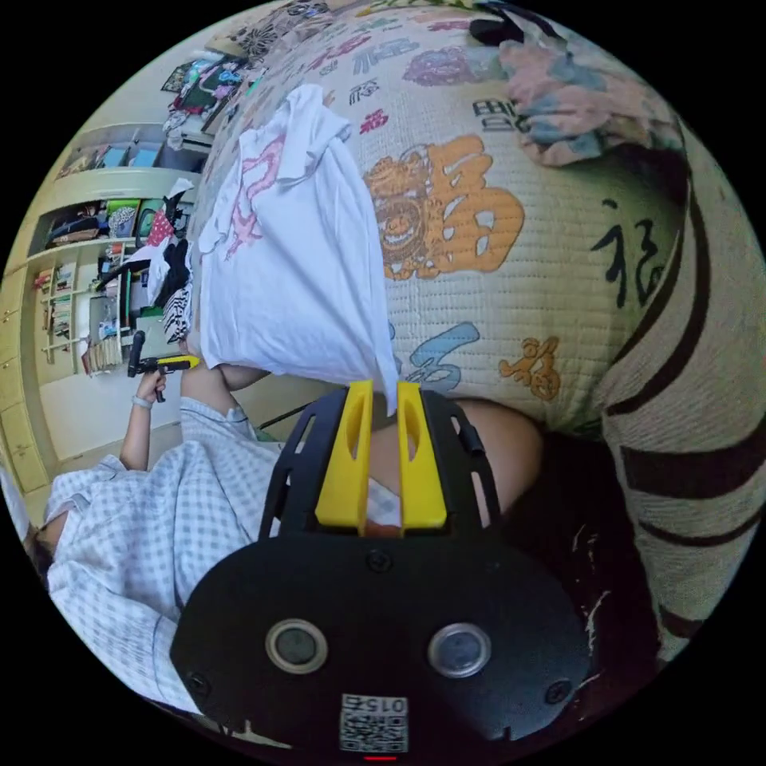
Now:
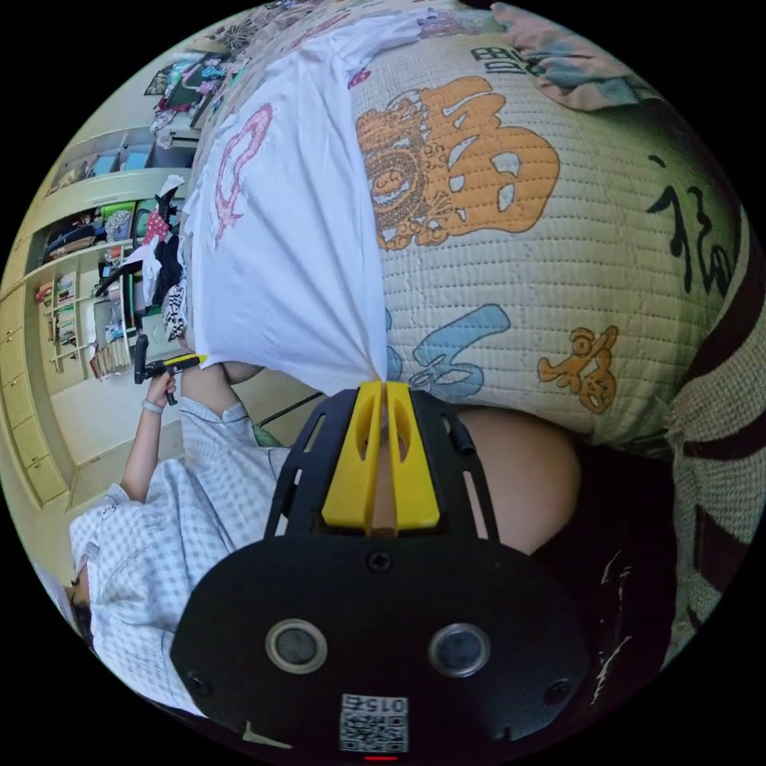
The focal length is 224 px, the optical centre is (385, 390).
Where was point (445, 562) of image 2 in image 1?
on the gripper
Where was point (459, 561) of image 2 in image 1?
on the gripper
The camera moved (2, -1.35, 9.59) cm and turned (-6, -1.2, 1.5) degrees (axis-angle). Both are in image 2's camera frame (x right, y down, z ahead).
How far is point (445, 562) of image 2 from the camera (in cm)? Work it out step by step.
In image 1: it moves with the camera, so can't triangulate
Depth: about 4.4 cm
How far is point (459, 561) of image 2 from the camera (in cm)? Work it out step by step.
In image 1: it moves with the camera, so can't triangulate
Depth: about 4.3 cm
